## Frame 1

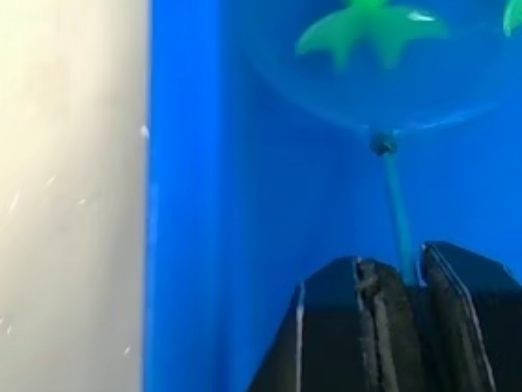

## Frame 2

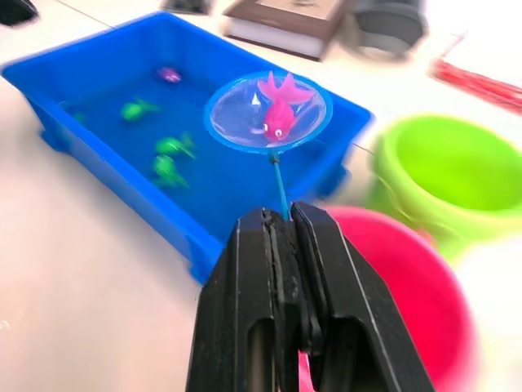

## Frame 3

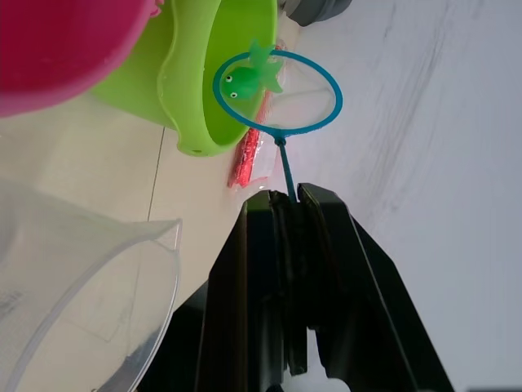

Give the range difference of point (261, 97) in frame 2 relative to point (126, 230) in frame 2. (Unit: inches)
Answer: -3.4
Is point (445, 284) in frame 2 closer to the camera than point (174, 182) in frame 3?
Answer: Yes
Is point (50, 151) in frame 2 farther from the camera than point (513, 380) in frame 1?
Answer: Yes
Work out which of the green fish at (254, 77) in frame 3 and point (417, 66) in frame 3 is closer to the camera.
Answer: green fish at (254, 77) in frame 3
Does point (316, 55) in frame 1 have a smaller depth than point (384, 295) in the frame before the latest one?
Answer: No
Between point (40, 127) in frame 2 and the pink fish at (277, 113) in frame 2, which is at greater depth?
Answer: point (40, 127) in frame 2
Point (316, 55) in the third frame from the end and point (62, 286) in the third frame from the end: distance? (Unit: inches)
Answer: 3.1
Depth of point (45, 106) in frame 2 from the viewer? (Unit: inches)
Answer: 10.8
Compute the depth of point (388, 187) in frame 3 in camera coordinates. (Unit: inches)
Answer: 26.4
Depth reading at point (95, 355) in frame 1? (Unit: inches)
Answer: 6.6
